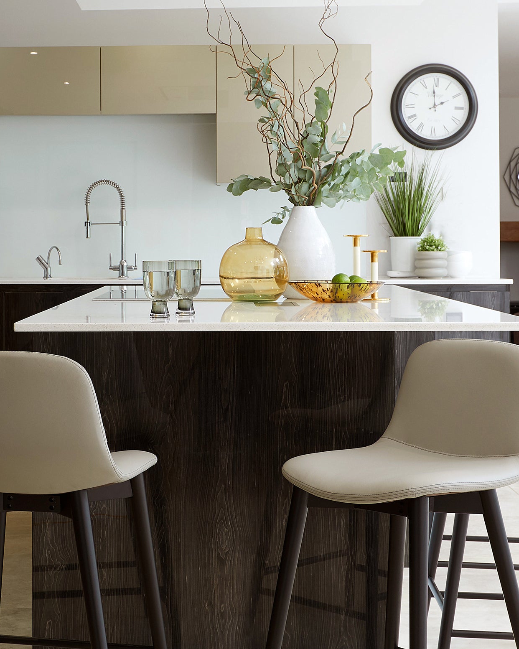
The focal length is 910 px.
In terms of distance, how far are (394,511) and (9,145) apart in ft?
15.1

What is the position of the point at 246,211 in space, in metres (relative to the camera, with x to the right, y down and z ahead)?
(-0.08, -0.71, 5.74)

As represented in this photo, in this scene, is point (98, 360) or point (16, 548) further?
point (16, 548)

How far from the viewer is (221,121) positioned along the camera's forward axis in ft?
17.6

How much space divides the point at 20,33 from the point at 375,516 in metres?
4.47

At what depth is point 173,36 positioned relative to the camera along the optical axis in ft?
18.5

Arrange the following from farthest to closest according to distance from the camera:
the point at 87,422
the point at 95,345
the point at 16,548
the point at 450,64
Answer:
the point at 450,64 > the point at 16,548 > the point at 95,345 > the point at 87,422

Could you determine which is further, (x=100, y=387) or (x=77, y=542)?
(x=100, y=387)

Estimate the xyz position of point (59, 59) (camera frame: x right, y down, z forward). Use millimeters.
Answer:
(-1167, -1548, 5325)

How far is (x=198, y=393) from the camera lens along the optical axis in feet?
7.37

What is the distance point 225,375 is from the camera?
7.36ft

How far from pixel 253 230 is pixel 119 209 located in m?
3.17

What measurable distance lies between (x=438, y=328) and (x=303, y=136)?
116 cm

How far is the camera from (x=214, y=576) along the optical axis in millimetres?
2260

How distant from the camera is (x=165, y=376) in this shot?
7.36 feet

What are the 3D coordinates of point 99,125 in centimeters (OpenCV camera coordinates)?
(-100, -125, 571)

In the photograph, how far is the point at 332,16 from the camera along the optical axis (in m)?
4.99

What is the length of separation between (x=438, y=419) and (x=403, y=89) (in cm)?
399

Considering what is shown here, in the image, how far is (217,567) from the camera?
2.26 m

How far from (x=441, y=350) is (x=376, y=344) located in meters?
0.23

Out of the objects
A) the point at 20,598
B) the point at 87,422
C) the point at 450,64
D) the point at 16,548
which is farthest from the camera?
the point at 450,64

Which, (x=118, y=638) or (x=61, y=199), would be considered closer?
(x=118, y=638)

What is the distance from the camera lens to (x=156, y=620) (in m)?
2.06
